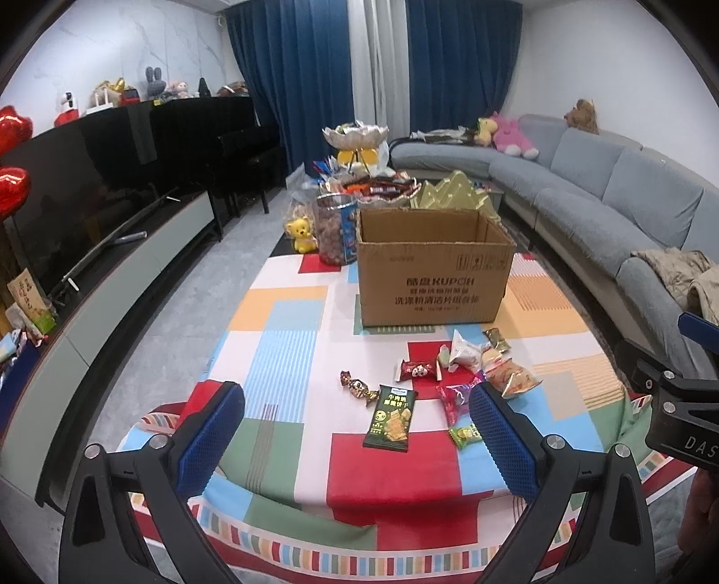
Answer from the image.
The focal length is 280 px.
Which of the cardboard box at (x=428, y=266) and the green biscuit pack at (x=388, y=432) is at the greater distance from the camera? cardboard box
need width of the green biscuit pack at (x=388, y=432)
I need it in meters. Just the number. 0.046
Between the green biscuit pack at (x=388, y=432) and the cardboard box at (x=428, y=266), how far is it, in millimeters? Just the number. 223
